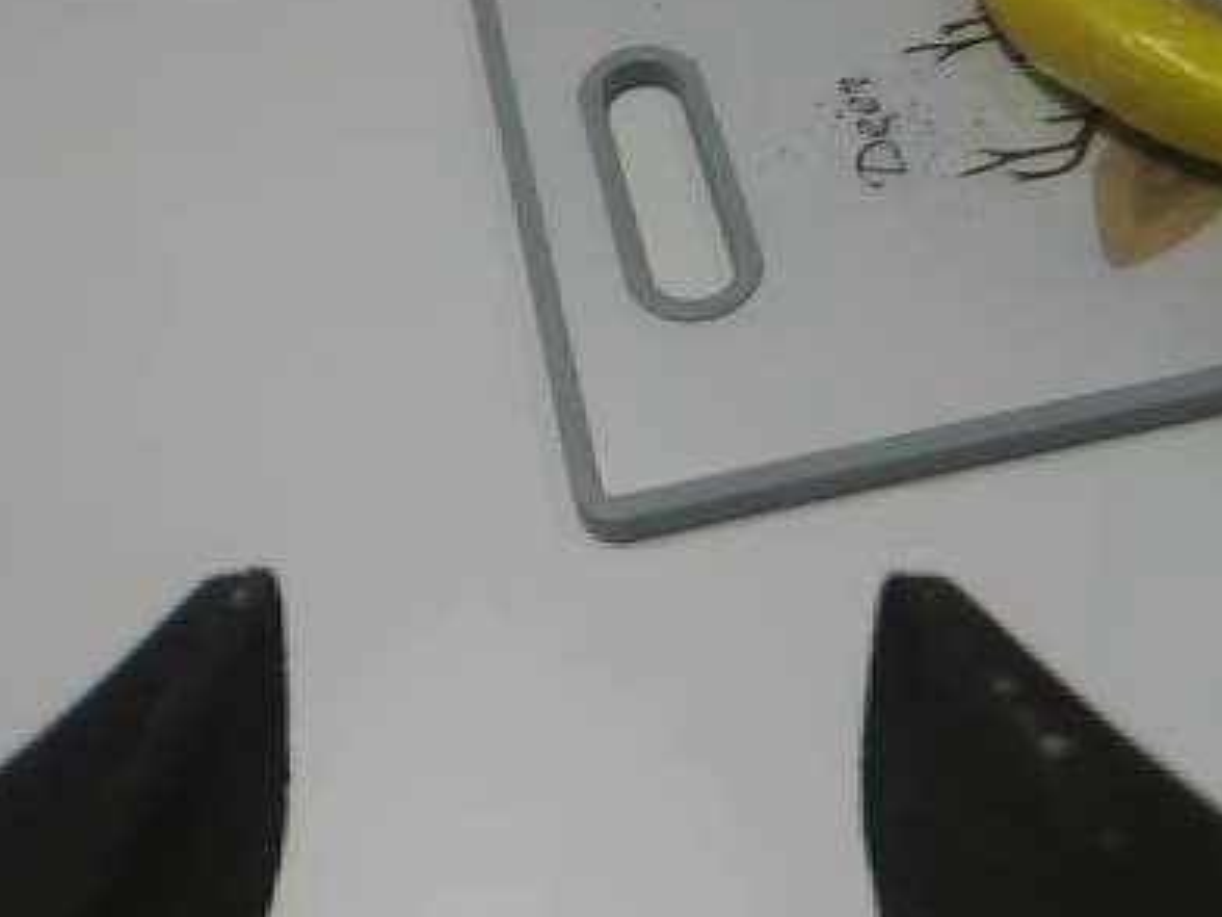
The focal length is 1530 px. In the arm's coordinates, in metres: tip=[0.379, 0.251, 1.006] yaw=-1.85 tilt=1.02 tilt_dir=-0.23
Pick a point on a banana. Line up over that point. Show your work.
Banana: at (1170, 70)
Going straight down, the gripper lands: below the image
Gap right in the image ≈ 0.155 m
Gap up in the image ≈ 0.266 m
Image right, in the arm's axes = (cos(yaw), sin(yaw)) = (cos(-1.85), sin(-1.85)) = (-0.276, -0.961)
Image up, in the arm's axes = (-sin(yaw), cos(yaw)) = (0.961, -0.276)
Move = gap right × image right + gap up × image up = 0.155 × (-0.276, -0.961) + 0.266 × (0.961, -0.276) = (0.213, -0.222) m
Target = tip + move = (0.379, 0.251) + (0.213, -0.222) = (0.592, 0.029) m
Distance to move = √(0.213² + (-0.222)²) = 0.308 m
Already lined up (within 0.02 m)? 0.308 ≥ 0.02, so no
